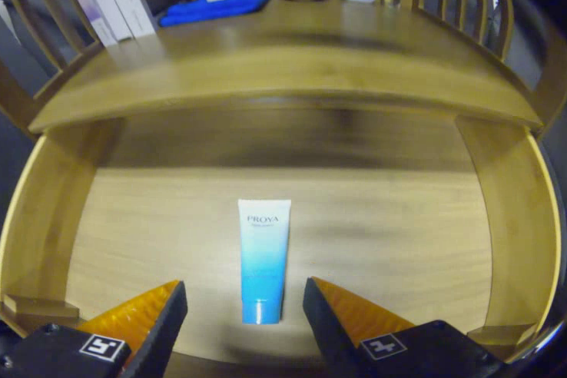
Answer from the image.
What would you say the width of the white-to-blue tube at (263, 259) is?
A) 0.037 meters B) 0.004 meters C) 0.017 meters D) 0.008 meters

A)

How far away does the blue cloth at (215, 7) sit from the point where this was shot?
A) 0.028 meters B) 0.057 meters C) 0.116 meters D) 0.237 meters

D)

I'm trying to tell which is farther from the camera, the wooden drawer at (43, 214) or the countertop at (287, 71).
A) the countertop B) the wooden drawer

B)

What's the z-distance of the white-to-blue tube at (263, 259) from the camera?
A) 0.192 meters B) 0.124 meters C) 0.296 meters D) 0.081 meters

A)

